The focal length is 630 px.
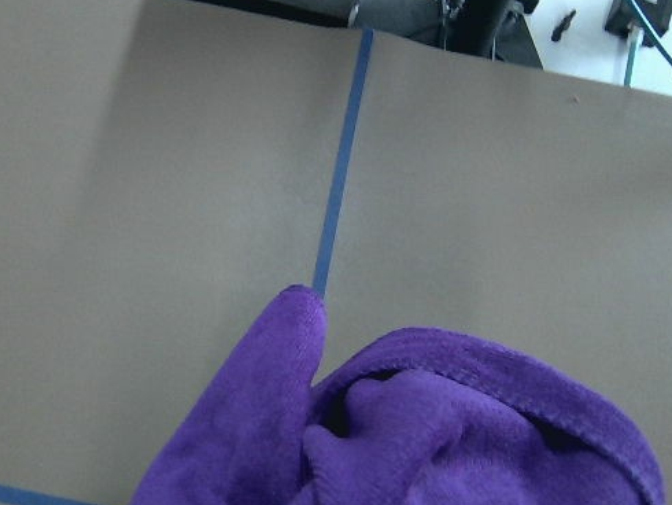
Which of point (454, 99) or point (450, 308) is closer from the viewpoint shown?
point (450, 308)

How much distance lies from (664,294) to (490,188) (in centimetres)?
14.8

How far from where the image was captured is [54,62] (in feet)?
1.631

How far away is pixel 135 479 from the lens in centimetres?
39.4

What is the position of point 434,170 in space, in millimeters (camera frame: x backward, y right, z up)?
(-500, 76, 64)

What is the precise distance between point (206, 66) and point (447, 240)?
239 millimetres

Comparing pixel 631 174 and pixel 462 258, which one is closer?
pixel 462 258

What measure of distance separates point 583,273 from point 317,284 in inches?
7.82

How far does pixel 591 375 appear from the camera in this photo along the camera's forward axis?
45.6 cm

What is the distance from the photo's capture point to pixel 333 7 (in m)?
0.590

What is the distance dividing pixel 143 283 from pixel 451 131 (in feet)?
0.881

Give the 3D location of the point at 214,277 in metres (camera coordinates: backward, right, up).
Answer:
(-0.449, -0.087, -0.018)

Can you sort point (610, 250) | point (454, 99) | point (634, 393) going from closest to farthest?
point (634, 393), point (610, 250), point (454, 99)

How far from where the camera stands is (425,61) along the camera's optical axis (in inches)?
21.13

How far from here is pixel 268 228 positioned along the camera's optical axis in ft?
1.533

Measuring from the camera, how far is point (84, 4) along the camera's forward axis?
520 millimetres

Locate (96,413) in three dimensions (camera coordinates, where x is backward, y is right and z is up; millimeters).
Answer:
(-406, -156, -105)

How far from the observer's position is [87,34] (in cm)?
51.0

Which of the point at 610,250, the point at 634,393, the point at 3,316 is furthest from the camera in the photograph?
the point at 610,250

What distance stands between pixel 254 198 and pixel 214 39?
0.494 feet

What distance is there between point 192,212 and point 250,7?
0.242 meters

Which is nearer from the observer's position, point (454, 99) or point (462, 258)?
point (462, 258)

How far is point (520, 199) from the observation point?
0.500 metres
